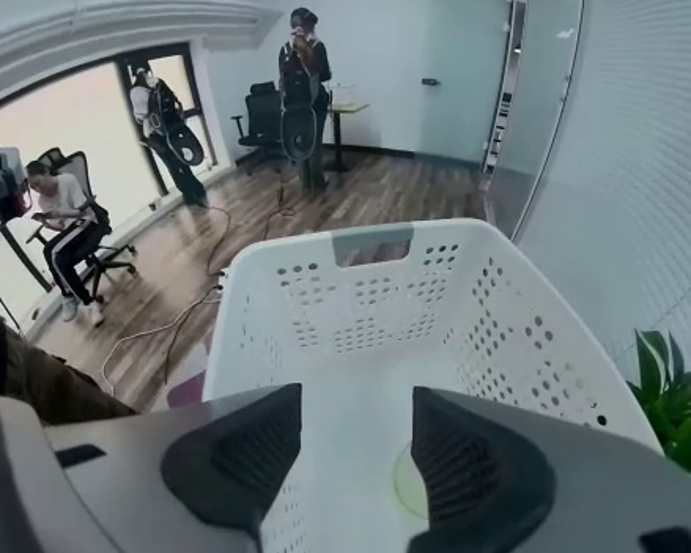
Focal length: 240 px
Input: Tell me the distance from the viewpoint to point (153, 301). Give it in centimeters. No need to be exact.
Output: That's 146 centimeters.
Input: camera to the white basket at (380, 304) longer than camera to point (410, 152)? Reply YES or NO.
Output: NO.
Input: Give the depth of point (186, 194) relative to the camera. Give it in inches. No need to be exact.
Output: That's 93 inches.
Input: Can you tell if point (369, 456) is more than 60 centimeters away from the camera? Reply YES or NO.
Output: NO.
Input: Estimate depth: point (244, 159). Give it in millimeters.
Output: 3299 millimeters.
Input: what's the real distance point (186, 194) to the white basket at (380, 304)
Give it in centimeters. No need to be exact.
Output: ~295 centimeters
